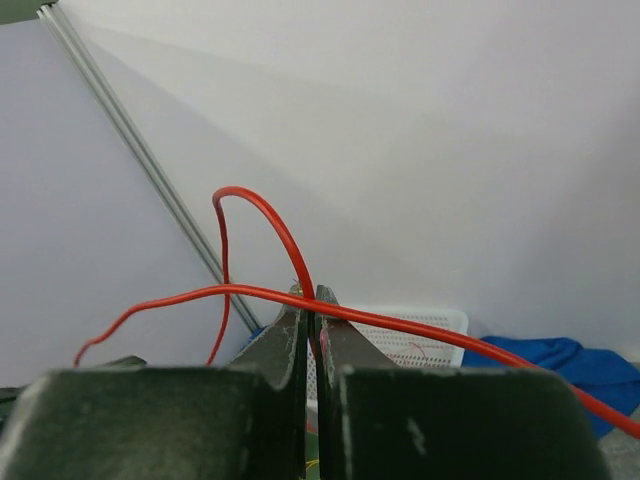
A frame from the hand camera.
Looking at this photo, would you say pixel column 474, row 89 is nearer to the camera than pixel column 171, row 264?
Yes.
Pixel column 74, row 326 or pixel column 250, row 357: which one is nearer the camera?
Pixel column 250, row 357.
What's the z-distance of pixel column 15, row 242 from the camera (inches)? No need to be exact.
27 in.
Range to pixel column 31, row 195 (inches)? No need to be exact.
29 in.
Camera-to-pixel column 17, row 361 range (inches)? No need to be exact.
27 in.
